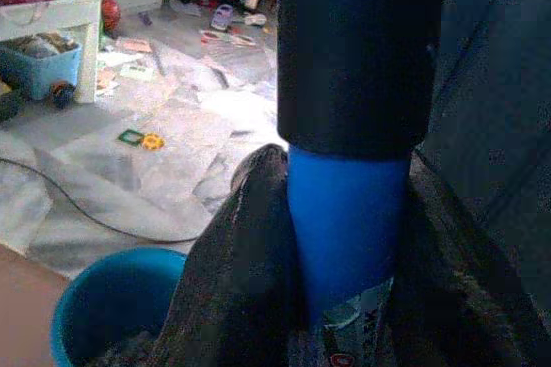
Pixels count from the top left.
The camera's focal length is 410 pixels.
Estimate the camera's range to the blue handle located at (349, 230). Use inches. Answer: Roughly 2.5 in
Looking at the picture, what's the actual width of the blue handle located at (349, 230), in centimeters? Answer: Roughly 1.7 cm
